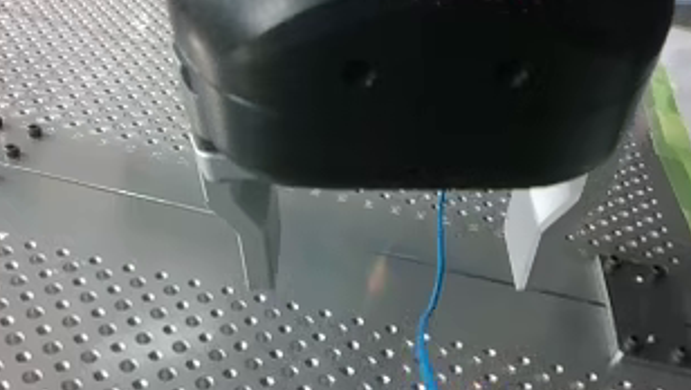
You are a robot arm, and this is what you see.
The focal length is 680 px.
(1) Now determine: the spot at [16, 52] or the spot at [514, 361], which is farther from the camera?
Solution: spot at [16, 52]
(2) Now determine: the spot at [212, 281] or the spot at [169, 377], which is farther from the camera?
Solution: spot at [212, 281]
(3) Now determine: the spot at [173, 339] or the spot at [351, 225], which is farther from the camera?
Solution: spot at [351, 225]
